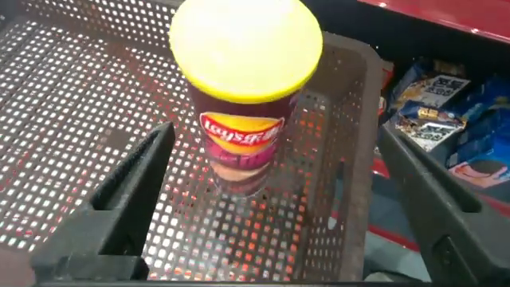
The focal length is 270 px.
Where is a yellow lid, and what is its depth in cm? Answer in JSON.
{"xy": [247, 42], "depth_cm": 13.0}
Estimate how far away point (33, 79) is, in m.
0.357
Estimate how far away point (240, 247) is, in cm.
29.1
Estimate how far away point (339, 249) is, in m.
0.229
